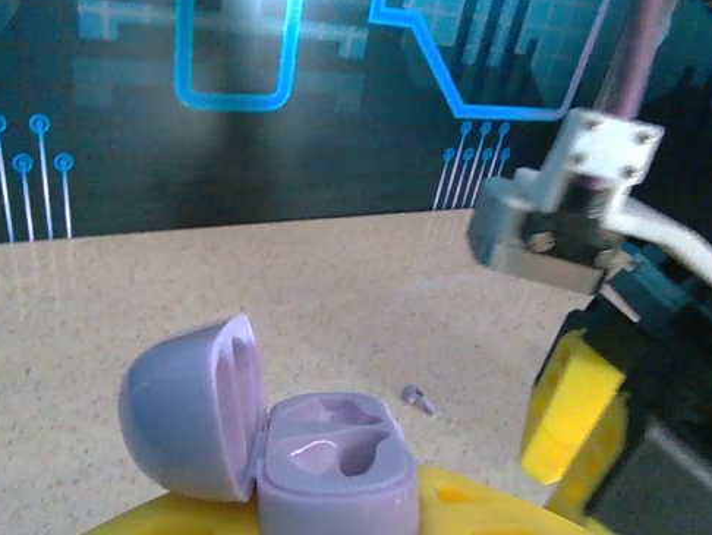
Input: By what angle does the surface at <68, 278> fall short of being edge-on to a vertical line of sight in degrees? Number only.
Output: 90
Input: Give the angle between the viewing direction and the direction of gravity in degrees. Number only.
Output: 60
